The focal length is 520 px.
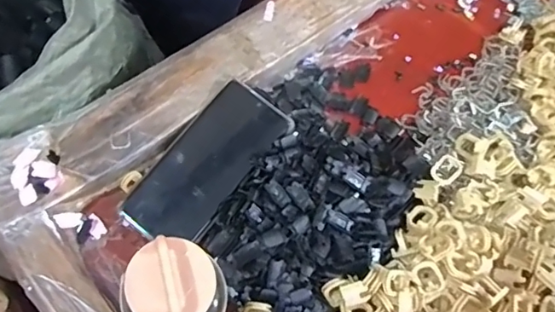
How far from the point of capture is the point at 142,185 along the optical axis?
455mm

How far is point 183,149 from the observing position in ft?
1.529

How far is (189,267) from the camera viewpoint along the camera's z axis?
34.1 cm

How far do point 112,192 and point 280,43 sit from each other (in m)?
0.220

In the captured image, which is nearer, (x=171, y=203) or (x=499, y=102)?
(x=171, y=203)

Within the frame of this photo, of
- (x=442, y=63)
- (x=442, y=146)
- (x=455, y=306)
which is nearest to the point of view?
(x=455, y=306)

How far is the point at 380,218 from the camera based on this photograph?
18.32 inches

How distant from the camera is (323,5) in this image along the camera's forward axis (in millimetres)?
547

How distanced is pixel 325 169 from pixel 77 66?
272mm

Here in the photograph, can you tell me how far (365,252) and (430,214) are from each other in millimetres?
69

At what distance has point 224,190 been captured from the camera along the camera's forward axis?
460 mm

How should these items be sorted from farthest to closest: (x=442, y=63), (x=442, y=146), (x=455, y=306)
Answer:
(x=442, y=63)
(x=442, y=146)
(x=455, y=306)

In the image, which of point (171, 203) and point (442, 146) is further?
point (442, 146)

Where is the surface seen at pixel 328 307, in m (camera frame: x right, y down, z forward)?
(0.041, 0.126, 0.437)

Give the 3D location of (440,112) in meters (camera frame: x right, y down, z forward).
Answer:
(0.160, -0.043, 0.545)

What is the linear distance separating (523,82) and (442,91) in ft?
0.257

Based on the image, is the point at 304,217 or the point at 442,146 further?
the point at 442,146

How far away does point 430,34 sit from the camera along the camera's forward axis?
1.948 ft

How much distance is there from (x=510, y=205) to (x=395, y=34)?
22.2cm

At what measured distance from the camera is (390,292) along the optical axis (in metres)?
0.433

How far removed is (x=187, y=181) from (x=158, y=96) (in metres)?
0.090

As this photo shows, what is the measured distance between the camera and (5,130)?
0.497 m

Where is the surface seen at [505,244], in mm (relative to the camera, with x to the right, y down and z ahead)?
(183, 72, 448)
